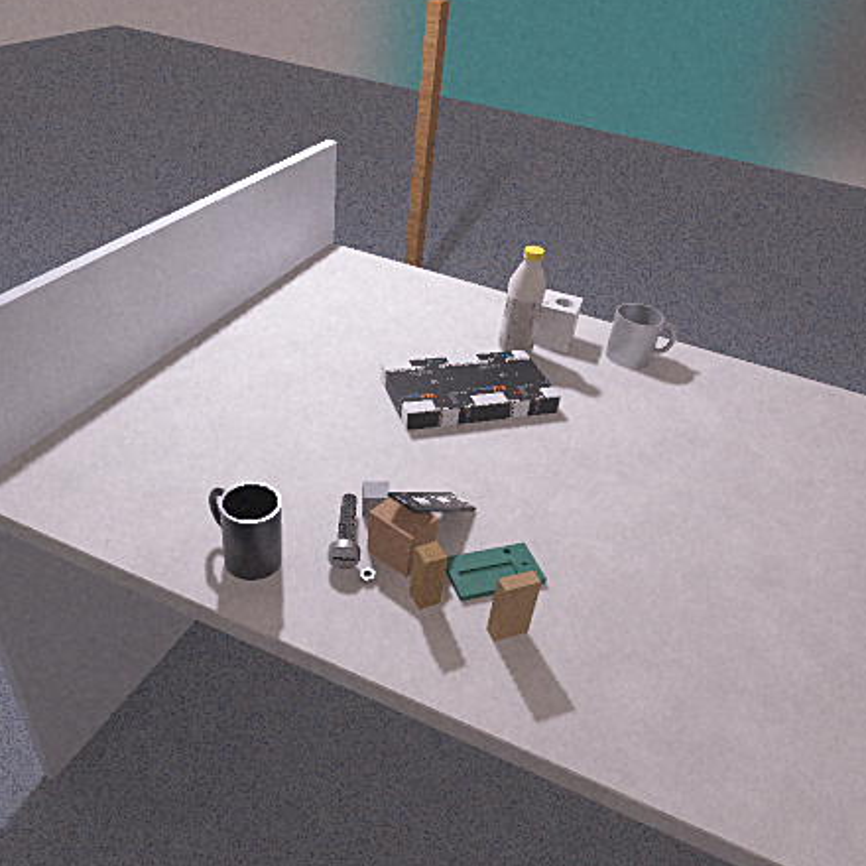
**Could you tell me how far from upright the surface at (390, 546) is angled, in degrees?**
0

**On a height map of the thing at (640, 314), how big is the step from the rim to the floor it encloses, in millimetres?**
79

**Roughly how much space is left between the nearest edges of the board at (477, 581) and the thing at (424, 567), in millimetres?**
23

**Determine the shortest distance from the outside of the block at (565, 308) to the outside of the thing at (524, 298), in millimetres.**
21

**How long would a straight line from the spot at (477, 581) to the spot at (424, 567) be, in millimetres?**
101

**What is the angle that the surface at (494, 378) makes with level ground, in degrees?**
0

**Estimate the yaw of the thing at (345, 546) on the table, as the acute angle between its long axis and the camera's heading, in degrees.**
6

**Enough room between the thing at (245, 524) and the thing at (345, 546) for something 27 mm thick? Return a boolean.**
true

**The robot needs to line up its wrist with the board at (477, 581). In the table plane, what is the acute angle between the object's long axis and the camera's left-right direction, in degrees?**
20

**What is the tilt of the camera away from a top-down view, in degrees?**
53

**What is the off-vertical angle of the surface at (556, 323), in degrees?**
0

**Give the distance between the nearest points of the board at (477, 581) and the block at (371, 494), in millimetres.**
98

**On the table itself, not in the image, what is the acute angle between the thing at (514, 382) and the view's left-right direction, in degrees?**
19

